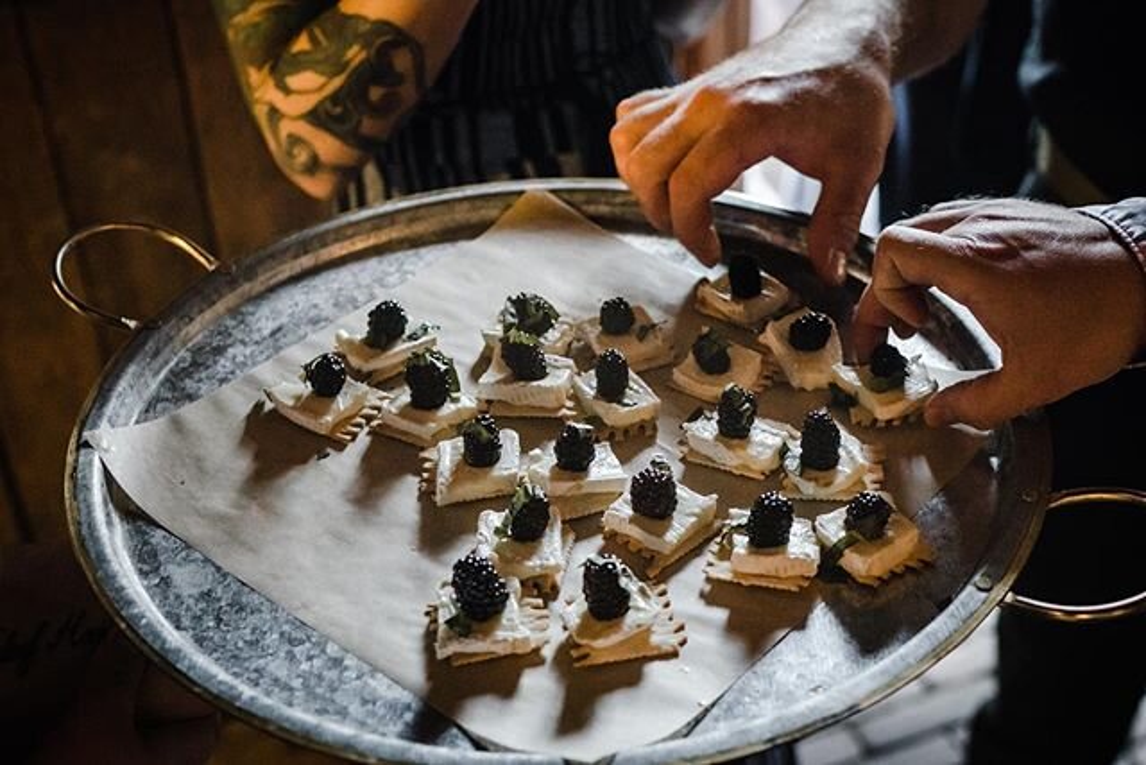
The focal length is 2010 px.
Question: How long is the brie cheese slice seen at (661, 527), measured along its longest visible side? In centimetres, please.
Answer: Roughly 4.7 centimeters

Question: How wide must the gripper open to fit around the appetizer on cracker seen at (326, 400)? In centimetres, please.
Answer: Roughly 5.2 centimeters

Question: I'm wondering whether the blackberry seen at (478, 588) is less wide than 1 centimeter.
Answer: No

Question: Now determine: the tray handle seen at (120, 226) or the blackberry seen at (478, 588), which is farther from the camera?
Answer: The tray handle

